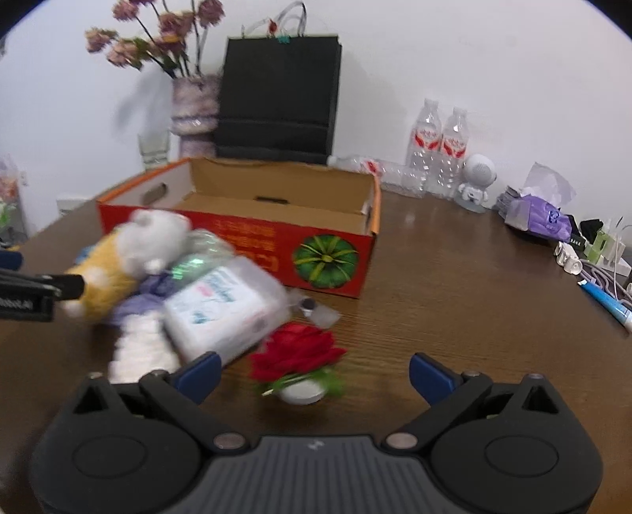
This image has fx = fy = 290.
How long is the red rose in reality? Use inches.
2.2 inches.
